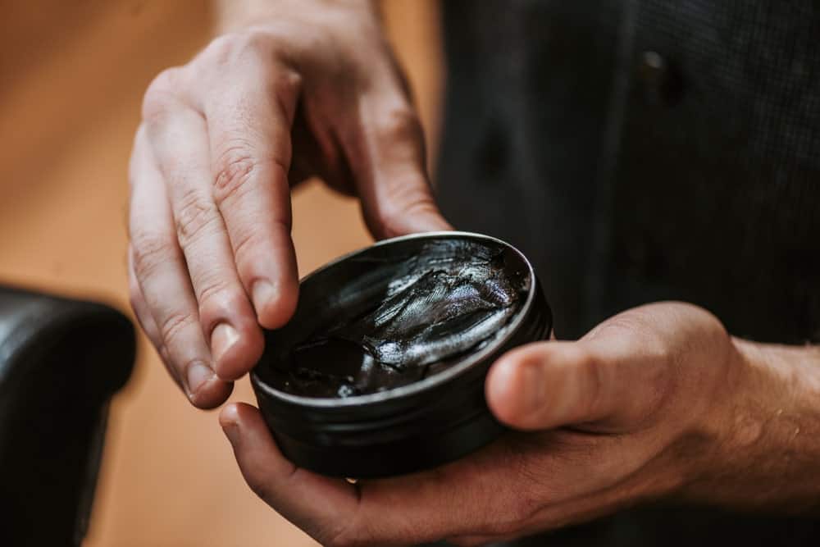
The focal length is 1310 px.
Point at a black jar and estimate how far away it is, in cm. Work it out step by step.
Position in the image: (394, 411)
Edge pixels: (275, 438), (539, 288)
Size in the image = √((539 - 275)² + (438 - 288)²) = 304 px
True size ≈ 8.8 cm
Distance = focal length × true size / size in the image = 1310 × 8.8 / 304 = 37.9 cm
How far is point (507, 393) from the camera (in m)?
0.359
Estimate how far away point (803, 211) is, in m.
0.538
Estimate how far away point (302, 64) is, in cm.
49.6
